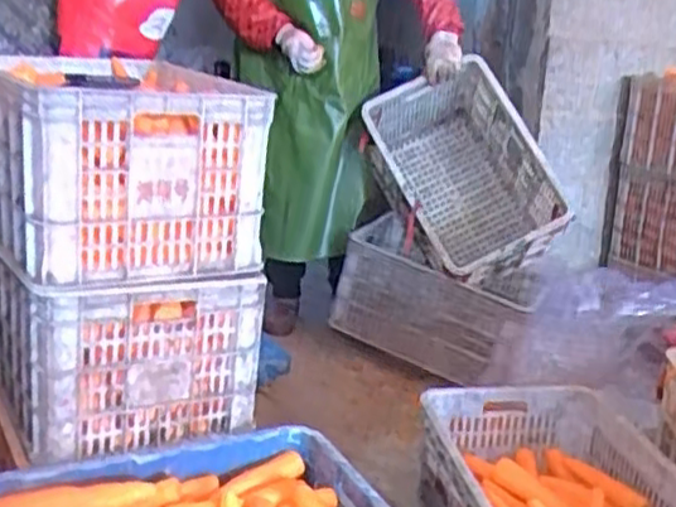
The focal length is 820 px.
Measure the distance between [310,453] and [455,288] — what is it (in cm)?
89.5

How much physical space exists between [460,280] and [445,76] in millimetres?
737

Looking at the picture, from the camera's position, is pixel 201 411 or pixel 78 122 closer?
pixel 78 122

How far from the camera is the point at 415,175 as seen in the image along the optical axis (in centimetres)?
258.8

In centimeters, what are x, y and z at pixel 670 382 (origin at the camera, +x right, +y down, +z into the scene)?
(64.6, 25.2, 157.3)

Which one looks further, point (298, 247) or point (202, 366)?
point (298, 247)

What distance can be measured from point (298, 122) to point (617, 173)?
1076mm

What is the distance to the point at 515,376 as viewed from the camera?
2.064 metres

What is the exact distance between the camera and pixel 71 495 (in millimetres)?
1152

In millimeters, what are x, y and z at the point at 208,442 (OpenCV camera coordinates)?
(-202, 295, 1301)

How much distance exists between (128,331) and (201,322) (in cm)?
11.1

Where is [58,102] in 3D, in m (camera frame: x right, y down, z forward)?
(-0.370, -0.200, 1.116)

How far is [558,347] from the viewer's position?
1.998m

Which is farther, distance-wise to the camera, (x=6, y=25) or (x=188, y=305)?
(x=6, y=25)

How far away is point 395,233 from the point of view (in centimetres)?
235.4

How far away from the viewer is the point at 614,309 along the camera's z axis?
220.9 centimetres

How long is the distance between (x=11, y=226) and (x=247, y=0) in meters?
1.384

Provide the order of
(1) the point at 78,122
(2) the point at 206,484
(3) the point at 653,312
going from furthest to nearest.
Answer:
(3) the point at 653,312 > (2) the point at 206,484 > (1) the point at 78,122

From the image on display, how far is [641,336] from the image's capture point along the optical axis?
2.247 m

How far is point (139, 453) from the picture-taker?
4.114 feet

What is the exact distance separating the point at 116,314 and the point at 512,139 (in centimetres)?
138.4

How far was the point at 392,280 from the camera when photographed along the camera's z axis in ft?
7.196

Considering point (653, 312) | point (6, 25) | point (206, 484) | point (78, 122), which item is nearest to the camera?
point (78, 122)
